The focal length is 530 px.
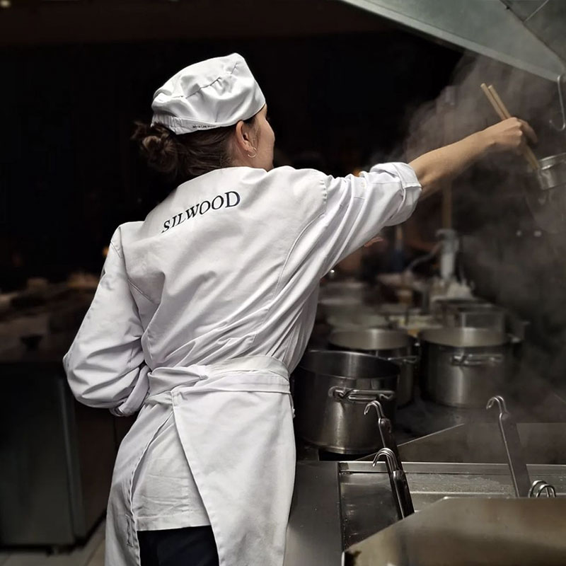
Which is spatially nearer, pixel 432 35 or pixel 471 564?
pixel 471 564

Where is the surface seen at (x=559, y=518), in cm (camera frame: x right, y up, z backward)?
(38, -32, -72)

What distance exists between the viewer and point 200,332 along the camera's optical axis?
38.0 inches

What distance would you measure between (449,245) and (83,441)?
89.7 inches

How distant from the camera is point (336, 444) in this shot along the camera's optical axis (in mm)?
1250

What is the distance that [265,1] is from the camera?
3178 mm

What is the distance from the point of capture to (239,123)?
995 mm

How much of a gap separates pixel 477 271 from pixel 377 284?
814 millimetres

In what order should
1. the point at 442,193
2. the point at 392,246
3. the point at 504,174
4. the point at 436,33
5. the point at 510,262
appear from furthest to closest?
1. the point at 392,246
2. the point at 442,193
3. the point at 510,262
4. the point at 504,174
5. the point at 436,33

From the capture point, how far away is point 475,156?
106 cm

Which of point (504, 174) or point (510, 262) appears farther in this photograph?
point (510, 262)

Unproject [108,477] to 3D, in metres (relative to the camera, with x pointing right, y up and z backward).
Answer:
(-0.85, -0.95, -2.58)

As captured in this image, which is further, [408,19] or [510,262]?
[510,262]

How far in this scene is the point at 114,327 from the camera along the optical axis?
1.05 m

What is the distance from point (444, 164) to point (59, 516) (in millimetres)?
2210

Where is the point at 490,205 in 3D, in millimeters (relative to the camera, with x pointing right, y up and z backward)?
(1042, 389, -2646)

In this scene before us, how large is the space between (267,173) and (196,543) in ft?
2.15

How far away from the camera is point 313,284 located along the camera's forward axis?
3.29ft

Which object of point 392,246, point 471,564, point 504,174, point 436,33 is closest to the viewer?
point 471,564

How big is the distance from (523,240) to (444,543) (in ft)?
5.64

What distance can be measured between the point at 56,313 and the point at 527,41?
241 centimetres

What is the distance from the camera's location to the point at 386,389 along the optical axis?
1.22 metres

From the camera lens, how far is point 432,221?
3.90 meters
